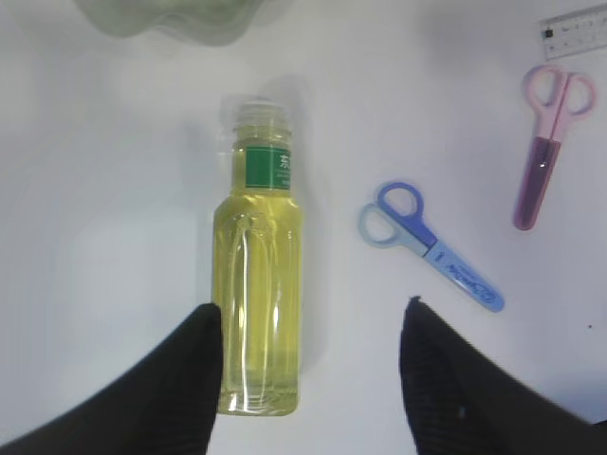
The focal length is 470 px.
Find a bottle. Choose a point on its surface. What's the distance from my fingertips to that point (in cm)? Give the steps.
Where the fingertips would meet: pixel (312, 334), depth ≈ 12.0 cm
Bottle: pixel (259, 284), depth ≈ 29.5 cm
Forward = object depth - fingertip depth = 29.5 - 12.0 = 17.5 cm
Right of the fingertips ≈ -3.1 cm
Down from the fingertips ≈ 1.5 cm
Straight-line distance = √(forward² + right² + down²) = √(17.5² + (-3.1)² + 1.5²) = 17.8 cm
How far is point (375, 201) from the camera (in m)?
0.346
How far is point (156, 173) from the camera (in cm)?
35.1
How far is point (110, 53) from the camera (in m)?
0.352
